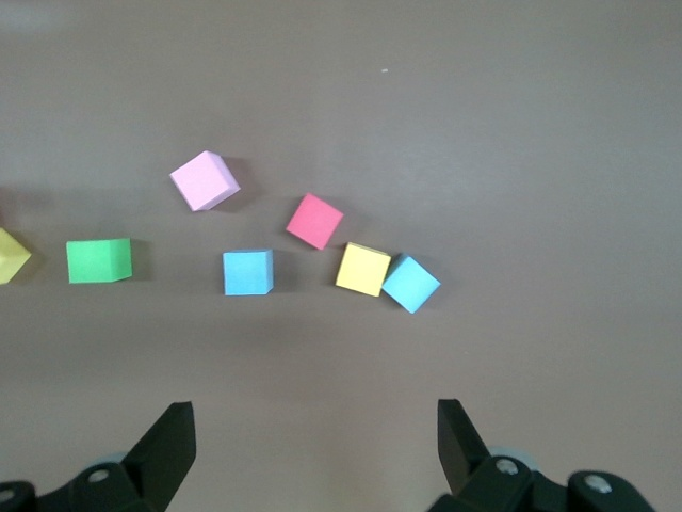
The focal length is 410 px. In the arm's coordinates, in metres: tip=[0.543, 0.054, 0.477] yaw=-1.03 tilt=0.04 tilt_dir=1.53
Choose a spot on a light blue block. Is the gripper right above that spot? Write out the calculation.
Light blue block: pixel (410, 285)
Where the gripper would land: (342, 271)
Error right in the image: about 0.095 m
Error up in the image: about -0.020 m
Image right, in the arm's axes = (cos(yaw), sin(yaw)) = (cos(-1.03), sin(-1.03)) = (0.515, -0.857)
Image up, in the arm's axes = (-sin(yaw), cos(yaw)) = (0.857, 0.515)
Move = error right * image right + error up * image up = 0.095 * (0.515, -0.857) + (-0.020) * (0.857, 0.515) = (0.032, -0.092) m
Target = tip + move = (0.543, 0.054) + (0.032, -0.092) = (0.575, -0.038) m
Distance to move = sqrt(0.032^2 + (-0.092)^2) = 0.097 m
Lined up (within 0.02 m)? 0.097 >= 0.02, so no
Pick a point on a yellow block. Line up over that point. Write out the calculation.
Yellow block: pixel (363, 269)
Where the gripper would land: (342, 271)
Error right in the image: about 0.029 m
Error up in the image: about 0.002 m
Image right, in the arm's axes = (cos(yaw), sin(yaw)) = (cos(-1.03), sin(-1.03)) = (0.515, -0.857)
Image up, in the arm's axes = (-sin(yaw), cos(yaw)) = (0.857, 0.515)
Move = error right * image right + error up * image up = 0.029 * (0.515, -0.857) + 0.002 * (0.857, 0.515) = (0.017, -0.024) m
Target = tip + move = (0.543, 0.054) + (0.017, -0.024) = (0.560, 0.030) m
Distance to move = sqrt(0.017^2 + (-0.024)^2) = 0.029 m
Lined up before the move (within 0.02 m)? 0.029 >= 0.02, so no
